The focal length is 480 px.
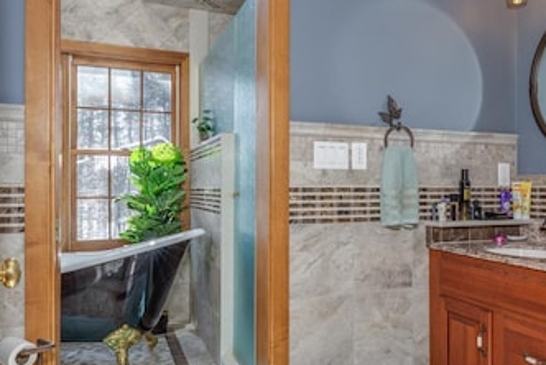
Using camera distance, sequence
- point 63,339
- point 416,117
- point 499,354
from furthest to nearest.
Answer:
1. point 63,339
2. point 416,117
3. point 499,354

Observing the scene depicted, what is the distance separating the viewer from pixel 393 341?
229 centimetres

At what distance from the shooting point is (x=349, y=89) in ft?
7.46

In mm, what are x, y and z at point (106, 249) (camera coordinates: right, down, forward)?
(-1361, 555, 4082)

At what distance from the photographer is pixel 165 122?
4.26 meters

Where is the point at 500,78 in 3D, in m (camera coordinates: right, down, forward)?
(1.29, -0.59, 2.56)

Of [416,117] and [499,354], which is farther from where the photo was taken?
[416,117]

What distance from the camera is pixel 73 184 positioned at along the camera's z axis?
405cm

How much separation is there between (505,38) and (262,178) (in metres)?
1.62

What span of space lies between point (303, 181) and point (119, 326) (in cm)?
179

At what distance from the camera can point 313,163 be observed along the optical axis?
2.19 metres

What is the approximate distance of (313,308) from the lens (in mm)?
2164

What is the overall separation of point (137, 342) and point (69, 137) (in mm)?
1799

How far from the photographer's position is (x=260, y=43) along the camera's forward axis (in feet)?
7.32

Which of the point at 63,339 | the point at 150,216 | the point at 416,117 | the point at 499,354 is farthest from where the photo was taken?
the point at 150,216

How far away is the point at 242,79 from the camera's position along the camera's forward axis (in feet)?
9.31

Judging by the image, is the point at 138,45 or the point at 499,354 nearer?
the point at 499,354

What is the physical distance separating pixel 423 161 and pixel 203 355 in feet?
6.84

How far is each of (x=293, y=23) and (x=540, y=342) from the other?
5.51 ft

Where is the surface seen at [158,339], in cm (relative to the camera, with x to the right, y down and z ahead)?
(-86, 121, 374)

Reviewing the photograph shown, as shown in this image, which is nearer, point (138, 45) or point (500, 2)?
point (500, 2)

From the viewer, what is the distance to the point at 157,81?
13.9 ft

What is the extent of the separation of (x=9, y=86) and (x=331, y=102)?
130 centimetres
